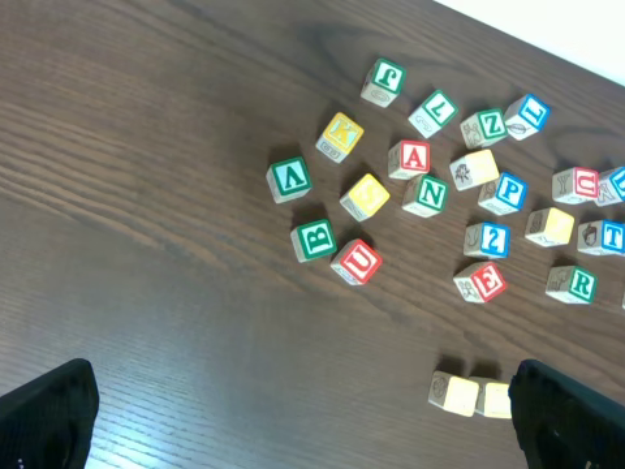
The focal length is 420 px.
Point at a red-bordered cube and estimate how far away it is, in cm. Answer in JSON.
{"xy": [356, 262], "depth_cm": 37.6}
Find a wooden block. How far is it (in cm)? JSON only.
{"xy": [341, 136], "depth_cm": 39.0}
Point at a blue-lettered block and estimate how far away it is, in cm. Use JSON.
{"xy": [503, 193], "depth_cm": 41.6}
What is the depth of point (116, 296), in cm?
36.0
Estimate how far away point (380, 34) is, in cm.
44.8
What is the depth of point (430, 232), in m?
0.428
